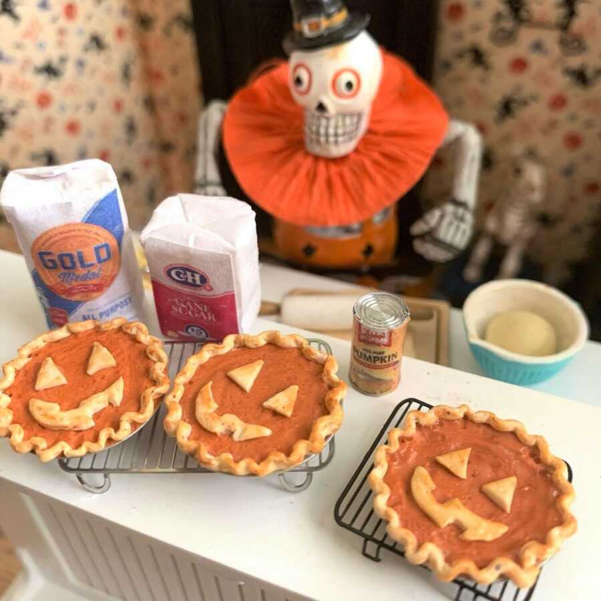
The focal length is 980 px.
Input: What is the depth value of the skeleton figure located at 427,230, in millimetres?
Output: The skeleton figure located at 427,230 sits about 151 millimetres away.
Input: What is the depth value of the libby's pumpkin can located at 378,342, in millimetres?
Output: The libby's pumpkin can located at 378,342 sits about 106 millimetres away.
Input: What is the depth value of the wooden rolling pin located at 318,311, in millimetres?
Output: The wooden rolling pin located at 318,311 sits about 135 millimetres away.
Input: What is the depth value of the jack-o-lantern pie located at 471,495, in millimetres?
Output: The jack-o-lantern pie located at 471,495 sits about 97 millimetres away.
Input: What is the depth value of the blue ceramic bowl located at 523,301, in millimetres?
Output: The blue ceramic bowl located at 523,301 sits about 136 millimetres away.
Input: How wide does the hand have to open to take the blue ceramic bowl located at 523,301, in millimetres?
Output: About 17 millimetres, judging by the image.
